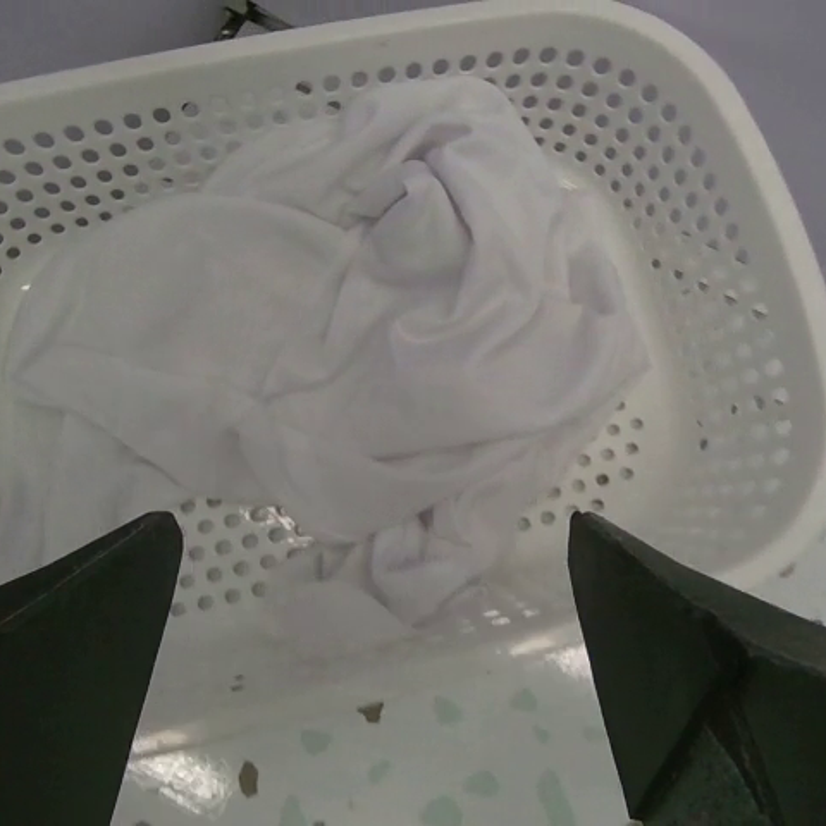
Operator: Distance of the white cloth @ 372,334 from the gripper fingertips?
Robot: The distance from the fingertips to the white cloth @ 372,334 is 0.154 meters.
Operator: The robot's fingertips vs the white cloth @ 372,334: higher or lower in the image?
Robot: In the image, the robot's fingertips appear lower than the white cloth @ 372,334.
